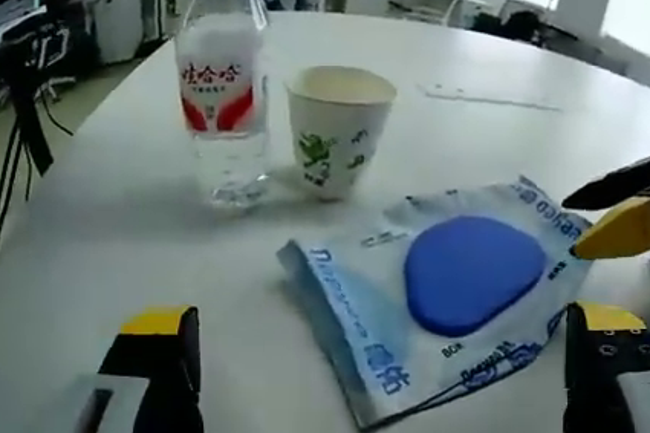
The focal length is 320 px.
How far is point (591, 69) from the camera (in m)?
1.018
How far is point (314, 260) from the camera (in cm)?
16.5
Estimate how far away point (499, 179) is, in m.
0.292
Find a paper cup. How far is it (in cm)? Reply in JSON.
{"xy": [335, 106], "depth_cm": 18.4}
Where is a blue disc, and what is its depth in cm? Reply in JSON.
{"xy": [471, 266], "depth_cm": 18.8}
